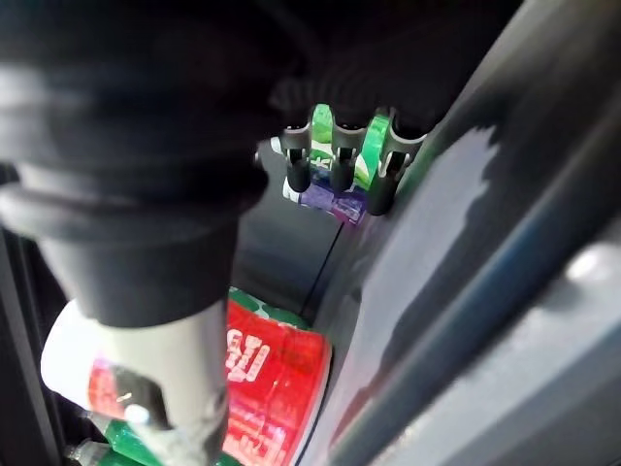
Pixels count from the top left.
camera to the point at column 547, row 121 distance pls Approx. 6.5 cm.
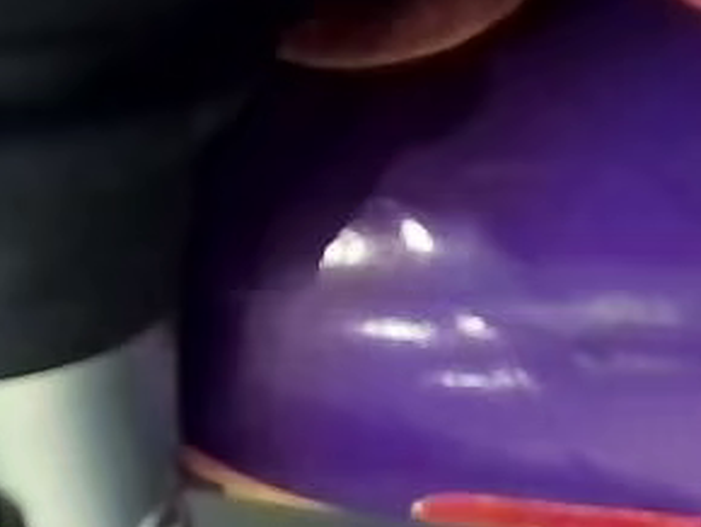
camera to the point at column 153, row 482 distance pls Approx. 7.9 cm.
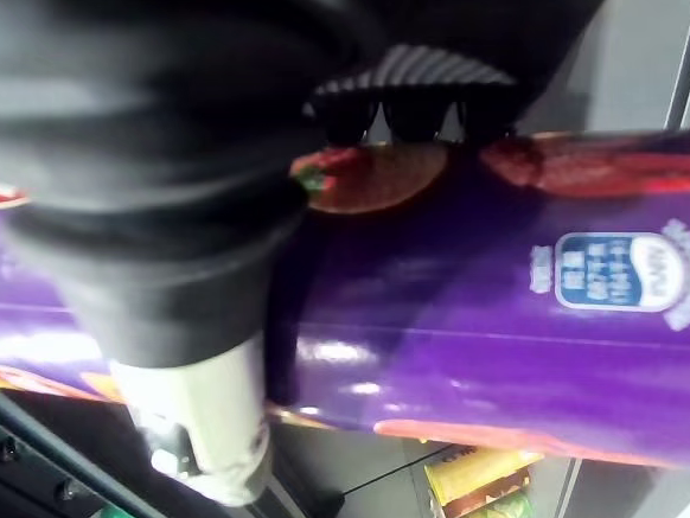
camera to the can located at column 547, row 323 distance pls Approx. 6.6 cm.
